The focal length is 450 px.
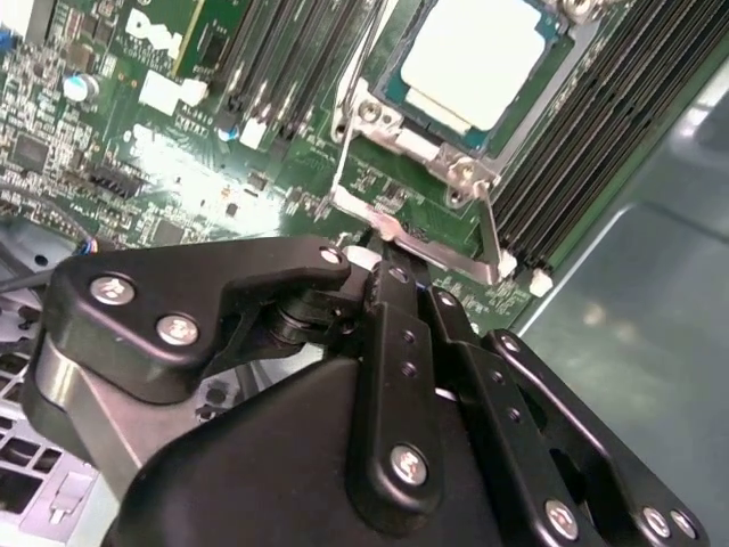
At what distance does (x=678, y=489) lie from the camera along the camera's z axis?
128mm

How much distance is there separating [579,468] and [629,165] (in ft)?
0.483

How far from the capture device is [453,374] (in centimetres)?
9.9

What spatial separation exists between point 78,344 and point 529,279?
17.5 cm

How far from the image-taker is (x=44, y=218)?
18.6 centimetres

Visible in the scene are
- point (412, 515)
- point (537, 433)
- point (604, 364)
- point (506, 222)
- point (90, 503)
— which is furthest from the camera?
point (506, 222)

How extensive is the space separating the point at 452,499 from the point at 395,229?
0.095 m

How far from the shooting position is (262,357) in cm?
10.4

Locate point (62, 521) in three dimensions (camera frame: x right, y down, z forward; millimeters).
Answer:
(-108, 90, 160)

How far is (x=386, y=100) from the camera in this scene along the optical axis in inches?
6.70

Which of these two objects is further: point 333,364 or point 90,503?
point 90,503

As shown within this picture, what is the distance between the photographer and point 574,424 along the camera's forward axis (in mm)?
99

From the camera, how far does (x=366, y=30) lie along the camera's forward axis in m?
0.163

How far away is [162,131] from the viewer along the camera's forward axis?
0.175m

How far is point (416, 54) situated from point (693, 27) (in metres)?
0.108

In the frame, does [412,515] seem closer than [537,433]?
Yes

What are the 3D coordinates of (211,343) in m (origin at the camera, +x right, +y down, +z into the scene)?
(-0.023, 0.011, 0.070)

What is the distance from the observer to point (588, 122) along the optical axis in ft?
0.601

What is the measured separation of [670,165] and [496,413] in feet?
0.519

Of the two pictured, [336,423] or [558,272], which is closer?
[336,423]

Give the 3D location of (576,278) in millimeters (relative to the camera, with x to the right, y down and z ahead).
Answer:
(97, 3, 203)

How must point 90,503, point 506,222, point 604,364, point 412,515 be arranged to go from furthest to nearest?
point 506,222 > point 604,364 > point 90,503 > point 412,515

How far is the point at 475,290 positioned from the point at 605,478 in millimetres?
131
